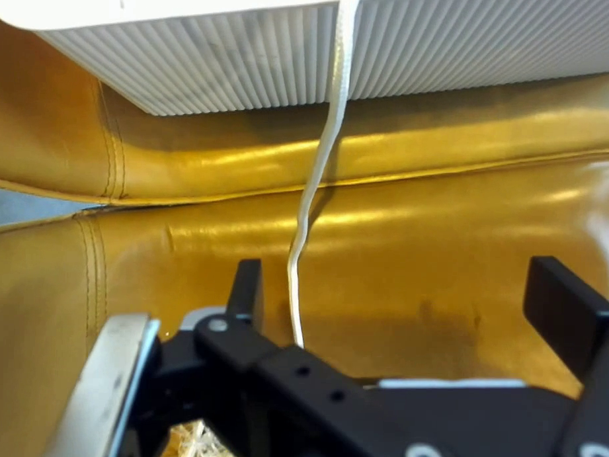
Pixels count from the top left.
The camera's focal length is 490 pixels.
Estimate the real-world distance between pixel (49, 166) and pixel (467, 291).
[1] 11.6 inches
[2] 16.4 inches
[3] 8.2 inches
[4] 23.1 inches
[1]
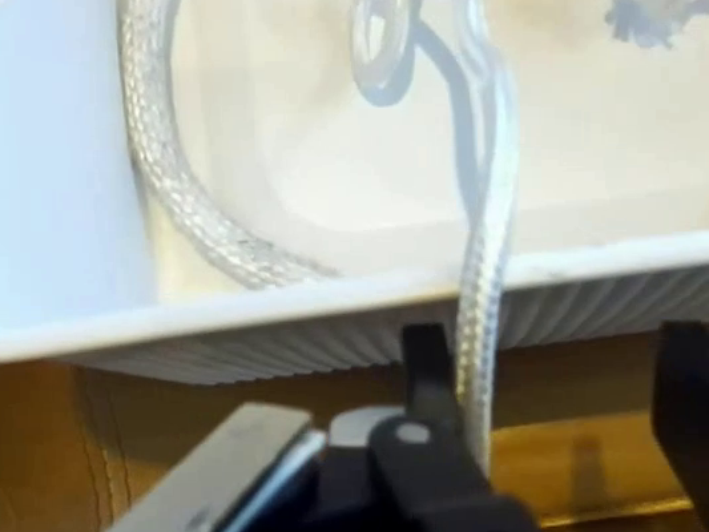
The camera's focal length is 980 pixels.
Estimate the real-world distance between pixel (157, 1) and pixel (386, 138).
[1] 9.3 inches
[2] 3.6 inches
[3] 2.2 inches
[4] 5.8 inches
[2]
